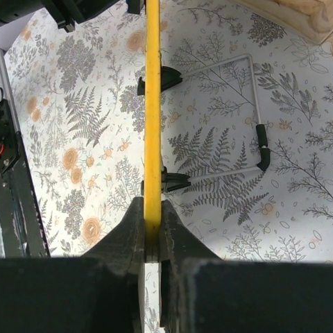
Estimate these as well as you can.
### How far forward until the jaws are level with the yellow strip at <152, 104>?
12 millimetres.

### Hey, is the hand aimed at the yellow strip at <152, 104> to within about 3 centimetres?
No.

